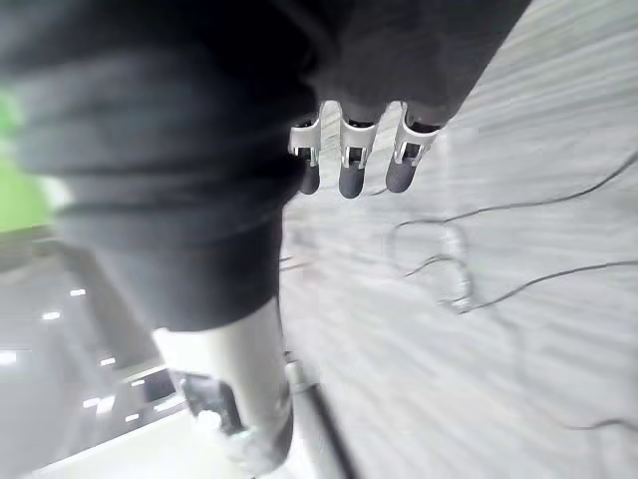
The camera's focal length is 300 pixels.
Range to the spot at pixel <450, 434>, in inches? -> Looks like 36.7 inches.
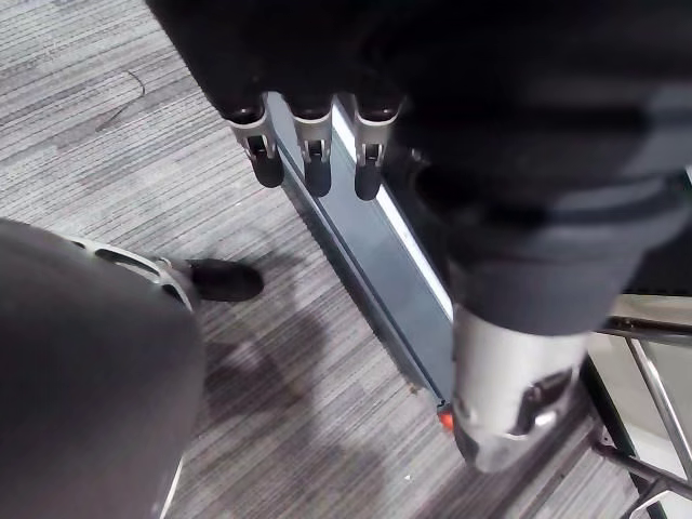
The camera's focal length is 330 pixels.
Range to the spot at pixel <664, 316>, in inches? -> Looks like 18.3 inches.
